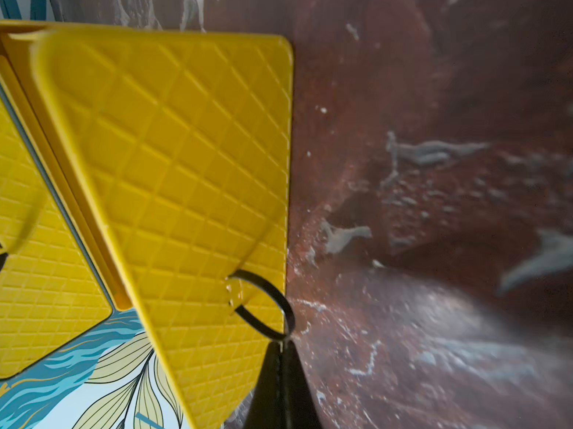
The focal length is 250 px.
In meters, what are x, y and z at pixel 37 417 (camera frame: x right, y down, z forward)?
(-0.528, 0.401, 0.511)

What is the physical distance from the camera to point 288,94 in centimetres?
9.1

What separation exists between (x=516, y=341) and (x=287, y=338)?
0.080m

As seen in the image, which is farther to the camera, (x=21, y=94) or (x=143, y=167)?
(x=21, y=94)

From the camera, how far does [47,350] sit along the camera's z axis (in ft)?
0.569

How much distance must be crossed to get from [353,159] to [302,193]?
1.16 inches

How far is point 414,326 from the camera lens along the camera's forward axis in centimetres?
9.2

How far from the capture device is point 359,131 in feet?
0.260

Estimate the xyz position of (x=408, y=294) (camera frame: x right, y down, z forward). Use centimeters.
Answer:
(4.3, 2.6, 8.9)

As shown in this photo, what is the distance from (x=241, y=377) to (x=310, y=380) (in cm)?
5.0

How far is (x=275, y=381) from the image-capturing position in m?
0.074

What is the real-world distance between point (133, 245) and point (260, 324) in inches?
2.84

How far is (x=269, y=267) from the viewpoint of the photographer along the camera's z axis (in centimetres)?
12.5

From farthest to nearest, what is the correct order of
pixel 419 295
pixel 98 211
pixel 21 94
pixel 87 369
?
pixel 87 369
pixel 21 94
pixel 419 295
pixel 98 211

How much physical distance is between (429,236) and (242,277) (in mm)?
72

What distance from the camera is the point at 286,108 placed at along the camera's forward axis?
3.64 inches

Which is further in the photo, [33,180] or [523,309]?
[33,180]

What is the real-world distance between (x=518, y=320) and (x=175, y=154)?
0.101 meters

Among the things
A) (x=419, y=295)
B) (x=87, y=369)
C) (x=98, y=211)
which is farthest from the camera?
(x=87, y=369)

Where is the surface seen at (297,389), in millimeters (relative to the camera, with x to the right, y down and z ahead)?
(3, 46, 70)

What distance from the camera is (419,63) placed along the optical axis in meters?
0.062

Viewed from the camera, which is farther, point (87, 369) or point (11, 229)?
point (87, 369)

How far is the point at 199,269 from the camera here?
91 millimetres
